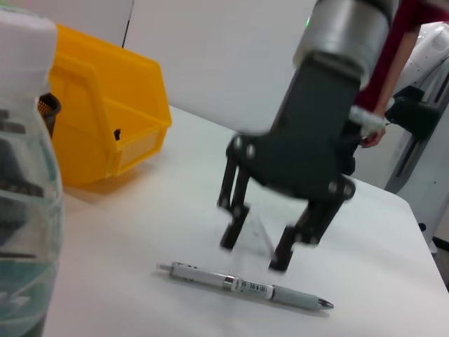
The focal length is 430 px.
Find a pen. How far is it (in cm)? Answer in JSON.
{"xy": [276, 294], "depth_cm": 34.3}
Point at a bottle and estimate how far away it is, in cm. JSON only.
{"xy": [30, 179], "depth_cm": 13.0}
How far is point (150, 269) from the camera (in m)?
0.334
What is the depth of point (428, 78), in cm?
184.0
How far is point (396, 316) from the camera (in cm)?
39.0
